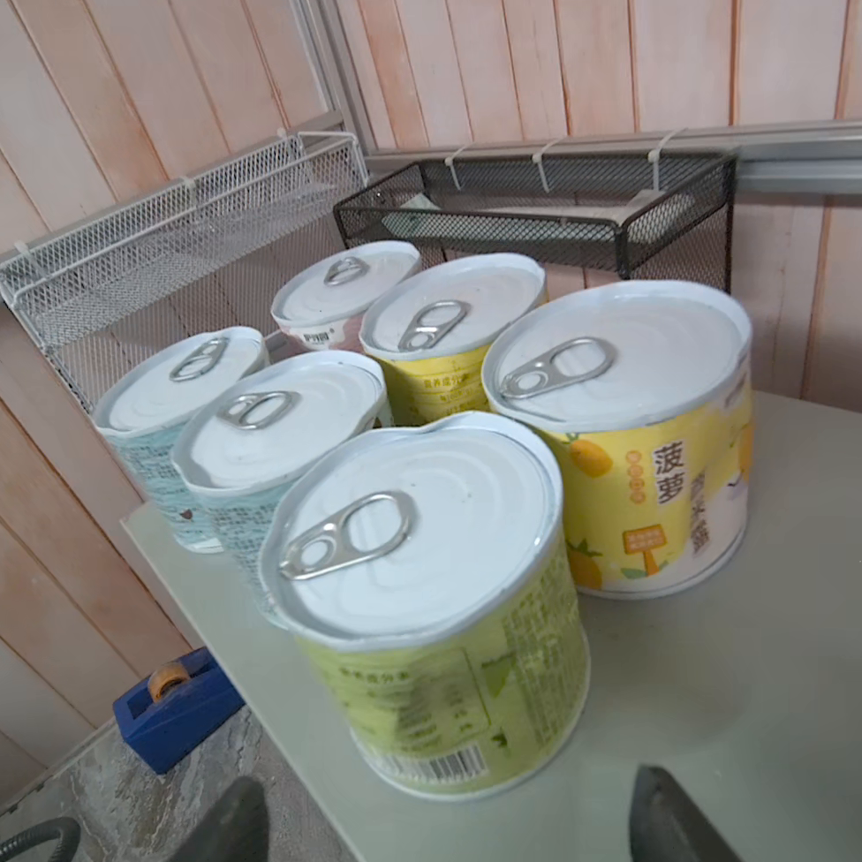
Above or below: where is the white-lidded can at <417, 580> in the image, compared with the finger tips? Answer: above
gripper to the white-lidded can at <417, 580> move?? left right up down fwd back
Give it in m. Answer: left 0.003 meters, up 0.010 meters, forward 0.041 meters
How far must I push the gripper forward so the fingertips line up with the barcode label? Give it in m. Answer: 0.035 meters
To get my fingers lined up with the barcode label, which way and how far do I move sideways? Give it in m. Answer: right 0.005 meters
